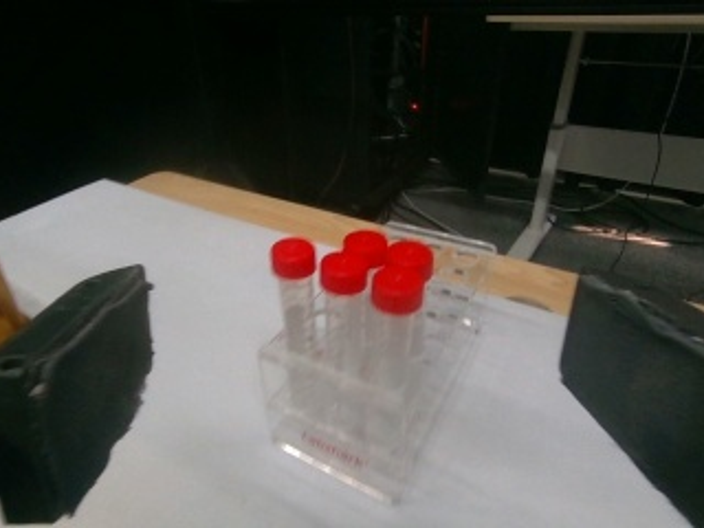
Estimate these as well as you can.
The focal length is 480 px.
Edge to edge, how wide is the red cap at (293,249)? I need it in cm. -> 1.8cm
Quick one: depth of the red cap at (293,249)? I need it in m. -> 0.214m
